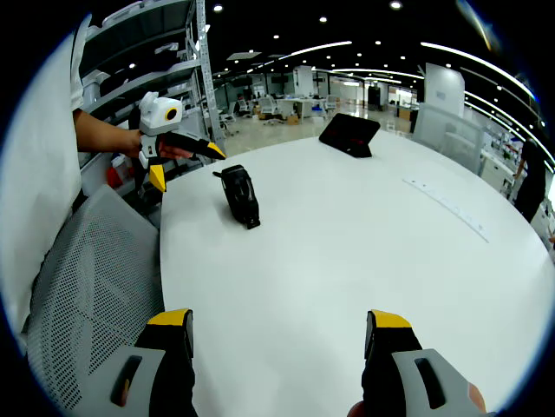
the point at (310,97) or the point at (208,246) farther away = point at (310,97)
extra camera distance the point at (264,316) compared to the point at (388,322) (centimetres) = 11.1
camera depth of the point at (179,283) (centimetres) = 23.2
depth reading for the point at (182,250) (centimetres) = 28.5
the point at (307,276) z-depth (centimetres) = 23.0
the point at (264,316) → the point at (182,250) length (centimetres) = 18.6
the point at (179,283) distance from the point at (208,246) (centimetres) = 8.1
